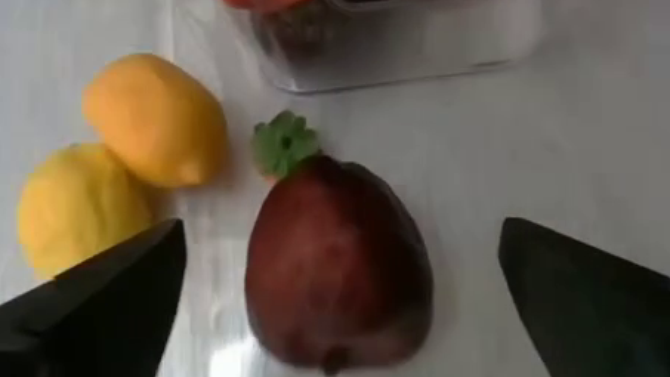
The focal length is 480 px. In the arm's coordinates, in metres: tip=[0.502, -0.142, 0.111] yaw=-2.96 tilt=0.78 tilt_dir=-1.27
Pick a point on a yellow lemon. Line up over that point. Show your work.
Yellow lemon: pixel (82, 204)
Where the gripper would land: (347, 273)
Error right in the image ≈ -0.101 m
Error up in the image ≈ 0.032 m
Image right, in the arm's axes = (cos(yaw), sin(yaw)) = (cos(-2.96), sin(-2.96)) = (-0.984, -0.181)
Image up, in the arm's axes = (-sin(yaw), cos(yaw)) = (0.181, -0.984)
Move = error right · image right + error up · image up = -0.101 · (-0.984, -0.181) + 0.032 · (0.181, -0.984) = (0.105, -0.013) m
Target = tip + move = (0.502, -0.142) + (0.105, -0.013) = (0.607, -0.155) m
Distance to move = √(0.105² + (-0.013)²) = 0.106 m
Lined up to begin with (within 0.02 m)? 0.106 ≥ 0.02, so no
